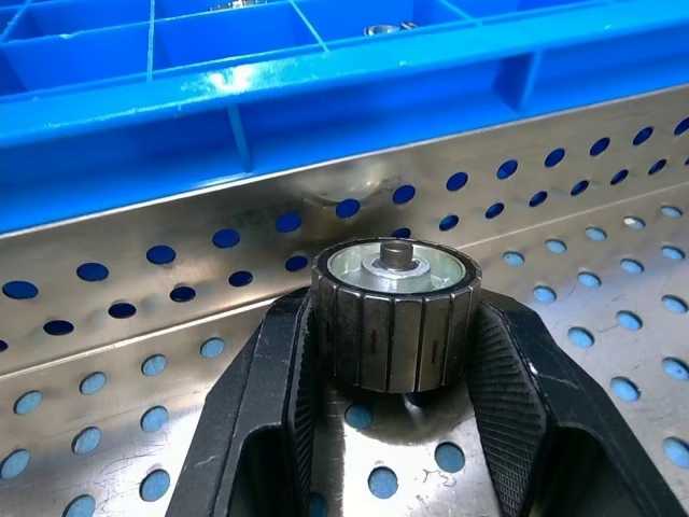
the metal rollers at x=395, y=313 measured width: 3.0 centimeters
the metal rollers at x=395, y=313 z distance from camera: 7.6 centimeters
